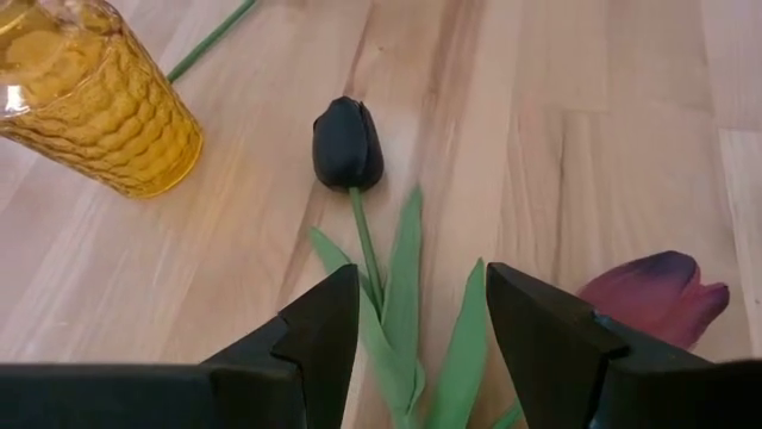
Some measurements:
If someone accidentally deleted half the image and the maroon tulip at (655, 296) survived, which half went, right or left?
left
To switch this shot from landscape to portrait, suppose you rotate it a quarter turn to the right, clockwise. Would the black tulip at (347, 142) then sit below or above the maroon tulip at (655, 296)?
above
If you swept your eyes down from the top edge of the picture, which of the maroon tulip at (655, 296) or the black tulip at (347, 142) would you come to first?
the black tulip
